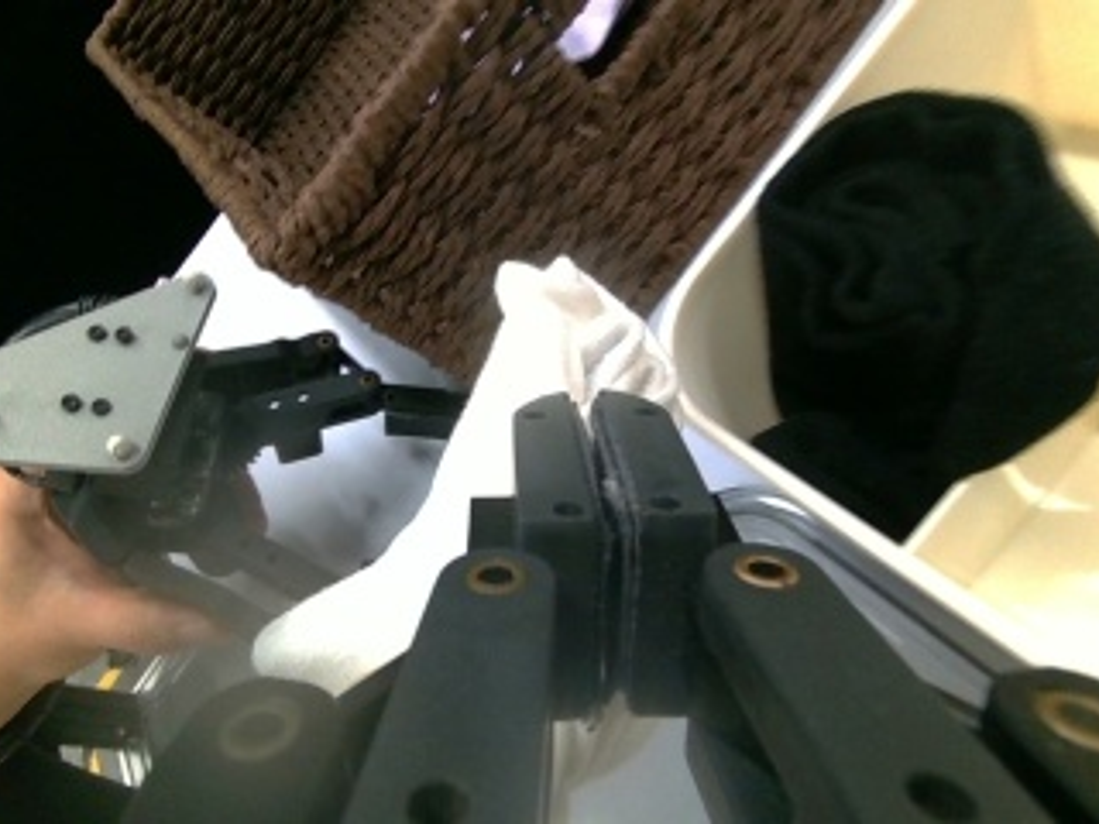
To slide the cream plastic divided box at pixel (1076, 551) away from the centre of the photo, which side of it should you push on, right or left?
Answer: Left.
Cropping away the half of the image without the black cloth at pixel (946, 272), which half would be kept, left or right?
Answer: Right.
